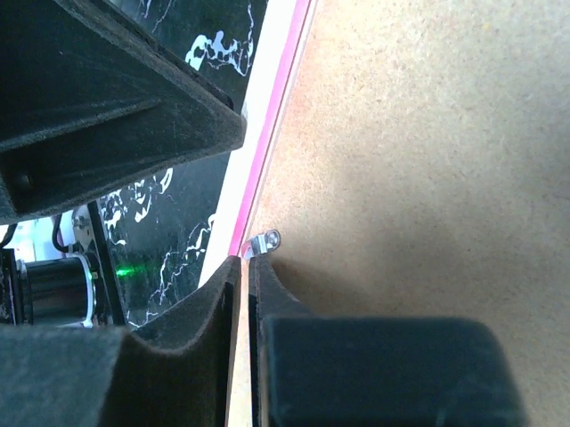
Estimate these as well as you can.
(1) How far away from the viewer does the spot at (1,195) sit? Tell me briefly.
Solution: From the lens, the spot at (1,195) is about 3.7 inches away.
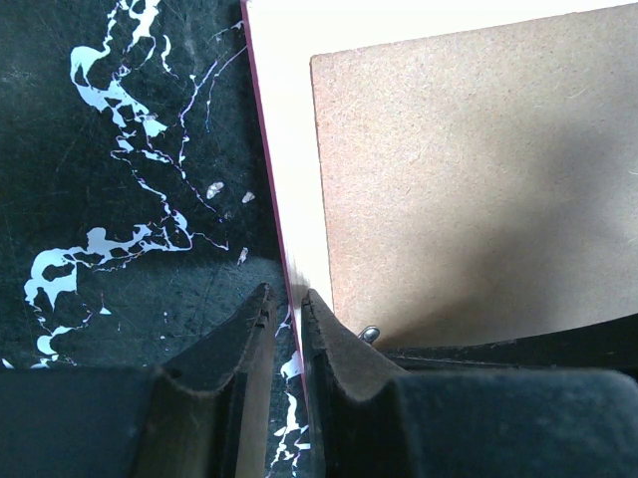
(2) How far away from the viewer does the spot at (187,28) sit? Tell me briefly.
Solution: From the lens, the spot at (187,28) is about 4.6 inches away.
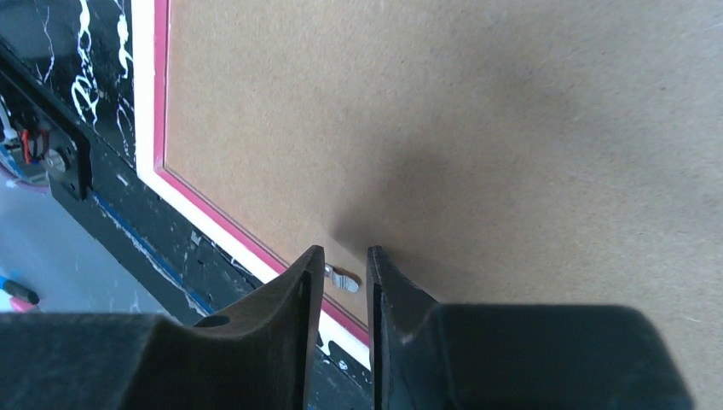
(3) How far away from the viewer does the spot at (159,235) sit? Tell me briefly.
Solution: From the lens, the spot at (159,235) is about 10.8 inches away.
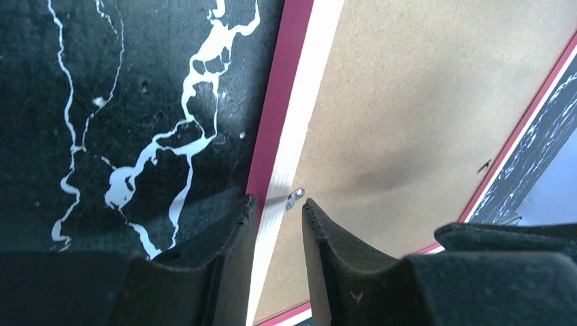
(4) How far away from the viewer does the spot at (182,233) sit? Tell me briefly.
Solution: From the lens, the spot at (182,233) is about 6.1 inches away.
